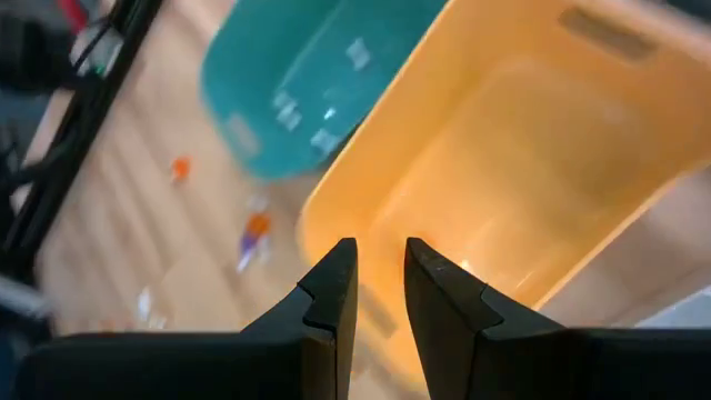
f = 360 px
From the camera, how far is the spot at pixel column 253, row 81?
Roughly 338 mm.
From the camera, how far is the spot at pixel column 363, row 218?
Roughly 280 mm.
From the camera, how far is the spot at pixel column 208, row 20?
Roughly 436 mm.
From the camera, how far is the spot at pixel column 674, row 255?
Roughly 201 mm.
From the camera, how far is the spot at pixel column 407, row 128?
Roughly 242 mm.
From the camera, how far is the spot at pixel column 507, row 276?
Roughly 241 mm.
